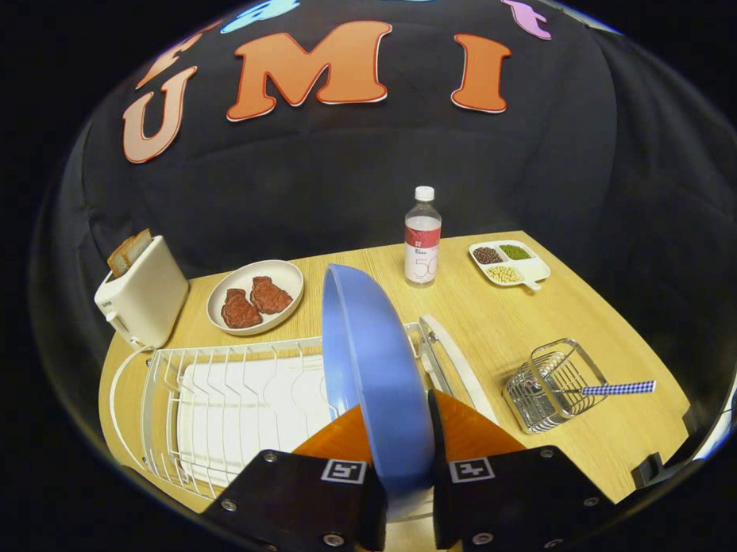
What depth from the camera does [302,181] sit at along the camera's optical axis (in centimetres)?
51.1

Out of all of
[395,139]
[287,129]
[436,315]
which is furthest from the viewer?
[395,139]

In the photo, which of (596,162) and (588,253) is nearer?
(596,162)

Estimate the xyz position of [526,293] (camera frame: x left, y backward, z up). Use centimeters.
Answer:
(-27.4, -39.1, -3.2)

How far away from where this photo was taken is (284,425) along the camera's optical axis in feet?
0.763

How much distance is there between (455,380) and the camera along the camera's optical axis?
268mm

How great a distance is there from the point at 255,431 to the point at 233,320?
0.685 ft

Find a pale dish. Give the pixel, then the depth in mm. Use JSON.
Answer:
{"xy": [256, 297], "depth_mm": 419}

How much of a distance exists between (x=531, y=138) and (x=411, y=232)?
471 mm

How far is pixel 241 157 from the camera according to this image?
449 mm

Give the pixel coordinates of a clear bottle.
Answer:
(422, 237)

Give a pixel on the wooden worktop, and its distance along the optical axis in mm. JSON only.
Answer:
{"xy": [526, 324], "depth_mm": 331}

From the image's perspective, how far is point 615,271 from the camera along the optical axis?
541 millimetres

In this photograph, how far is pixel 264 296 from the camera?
419 mm

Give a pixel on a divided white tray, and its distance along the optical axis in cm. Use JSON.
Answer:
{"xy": [510, 263], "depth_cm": 44.4}

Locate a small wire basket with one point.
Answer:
(549,384)

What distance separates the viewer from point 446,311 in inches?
14.77

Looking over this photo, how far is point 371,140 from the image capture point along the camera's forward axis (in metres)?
0.467

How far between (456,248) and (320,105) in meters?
0.454

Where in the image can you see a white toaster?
(143, 297)

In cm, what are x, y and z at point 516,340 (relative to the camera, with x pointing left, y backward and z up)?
(-20.4, -30.9, -10.3)

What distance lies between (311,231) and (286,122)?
0.296 meters

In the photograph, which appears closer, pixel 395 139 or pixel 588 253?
pixel 395 139
